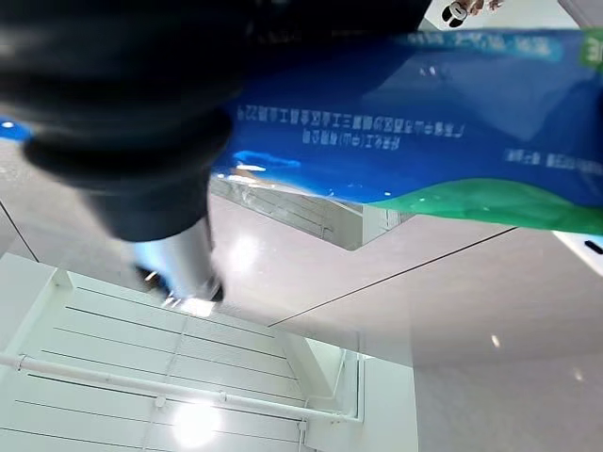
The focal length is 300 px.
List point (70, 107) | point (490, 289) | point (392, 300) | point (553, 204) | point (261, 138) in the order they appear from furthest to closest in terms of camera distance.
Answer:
point (392, 300) > point (490, 289) > point (553, 204) > point (261, 138) > point (70, 107)

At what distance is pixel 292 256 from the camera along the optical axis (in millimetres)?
817

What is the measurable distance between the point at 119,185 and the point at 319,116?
0.058 m

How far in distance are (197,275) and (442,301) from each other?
2.702 feet

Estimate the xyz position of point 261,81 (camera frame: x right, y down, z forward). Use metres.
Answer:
(-0.006, -0.037, 0.069)

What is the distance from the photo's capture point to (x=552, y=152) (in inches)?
4.17

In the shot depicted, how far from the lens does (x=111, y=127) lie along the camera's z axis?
0.061 meters

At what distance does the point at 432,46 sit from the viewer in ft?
0.209

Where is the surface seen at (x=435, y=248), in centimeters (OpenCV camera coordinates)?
(33.3, 1.6, 67.0)

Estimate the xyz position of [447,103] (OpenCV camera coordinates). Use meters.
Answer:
(0.057, -0.049, 0.106)

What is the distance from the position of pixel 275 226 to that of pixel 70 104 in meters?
0.680

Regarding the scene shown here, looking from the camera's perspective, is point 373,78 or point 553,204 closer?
point 373,78

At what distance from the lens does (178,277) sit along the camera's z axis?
0.683 ft

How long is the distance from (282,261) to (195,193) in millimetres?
744

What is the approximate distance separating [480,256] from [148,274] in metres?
0.680

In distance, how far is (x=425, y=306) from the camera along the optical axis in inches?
35.06

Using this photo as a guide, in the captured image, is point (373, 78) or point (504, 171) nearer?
point (373, 78)

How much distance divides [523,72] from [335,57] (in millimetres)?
51

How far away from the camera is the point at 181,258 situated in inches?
7.50

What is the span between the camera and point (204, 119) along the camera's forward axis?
69mm

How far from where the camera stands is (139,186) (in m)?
0.078

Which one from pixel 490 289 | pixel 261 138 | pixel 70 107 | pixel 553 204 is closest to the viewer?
pixel 70 107

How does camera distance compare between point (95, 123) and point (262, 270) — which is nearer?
point (95, 123)
